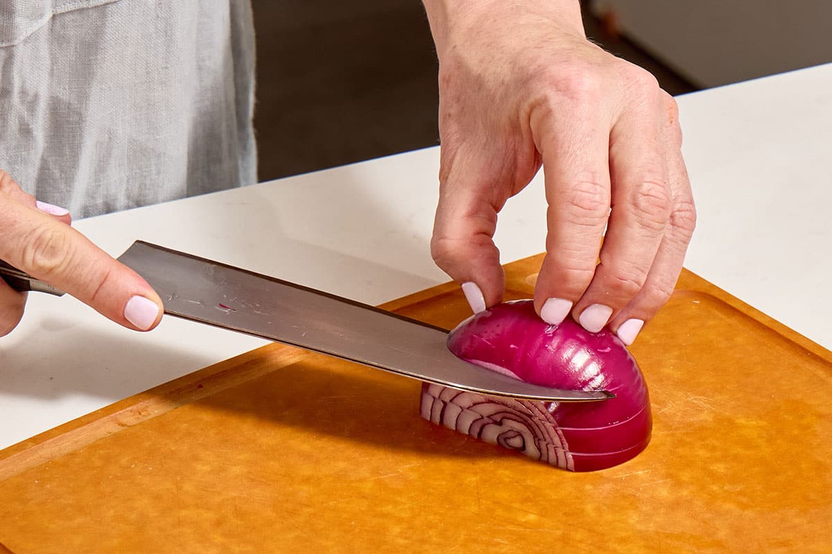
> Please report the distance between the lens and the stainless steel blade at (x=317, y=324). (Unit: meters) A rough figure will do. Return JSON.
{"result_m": 0.54}
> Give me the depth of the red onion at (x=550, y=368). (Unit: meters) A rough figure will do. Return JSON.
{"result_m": 0.53}
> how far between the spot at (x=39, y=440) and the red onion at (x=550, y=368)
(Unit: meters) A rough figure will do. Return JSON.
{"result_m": 0.19}
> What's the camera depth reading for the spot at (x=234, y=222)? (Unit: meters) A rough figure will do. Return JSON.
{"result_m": 0.67}
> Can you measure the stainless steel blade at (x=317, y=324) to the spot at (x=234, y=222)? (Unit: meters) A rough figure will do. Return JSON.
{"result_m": 0.14}
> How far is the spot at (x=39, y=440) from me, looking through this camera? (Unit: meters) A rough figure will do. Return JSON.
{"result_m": 0.53}
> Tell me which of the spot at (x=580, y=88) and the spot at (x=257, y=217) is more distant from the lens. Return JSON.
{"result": "spot at (x=257, y=217)"}
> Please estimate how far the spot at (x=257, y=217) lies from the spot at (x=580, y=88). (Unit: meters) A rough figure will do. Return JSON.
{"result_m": 0.21}
